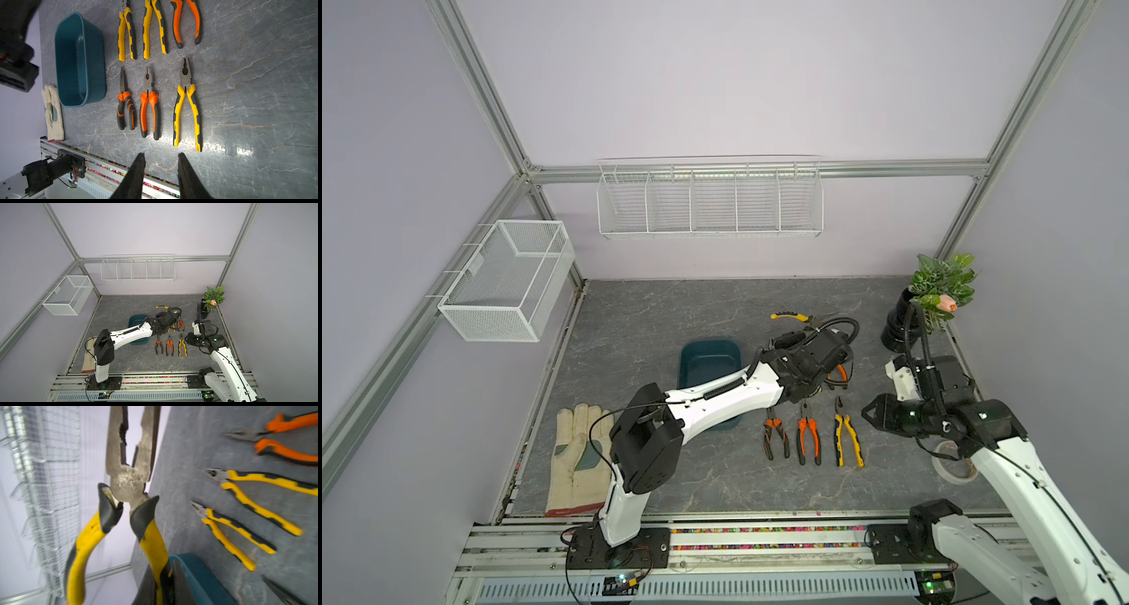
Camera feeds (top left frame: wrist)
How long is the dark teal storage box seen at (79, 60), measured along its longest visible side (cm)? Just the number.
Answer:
23.6
